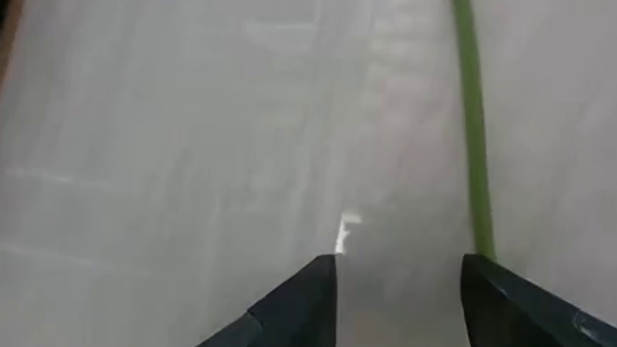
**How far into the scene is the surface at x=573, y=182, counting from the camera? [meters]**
about 0.101 m

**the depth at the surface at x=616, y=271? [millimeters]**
about 96 mm

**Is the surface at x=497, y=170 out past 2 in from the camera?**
yes

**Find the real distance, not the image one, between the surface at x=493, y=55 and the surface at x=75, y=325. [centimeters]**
about 13.1 cm

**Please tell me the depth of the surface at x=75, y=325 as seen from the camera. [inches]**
about 4.9 in

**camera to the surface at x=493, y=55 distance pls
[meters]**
about 0.110 m

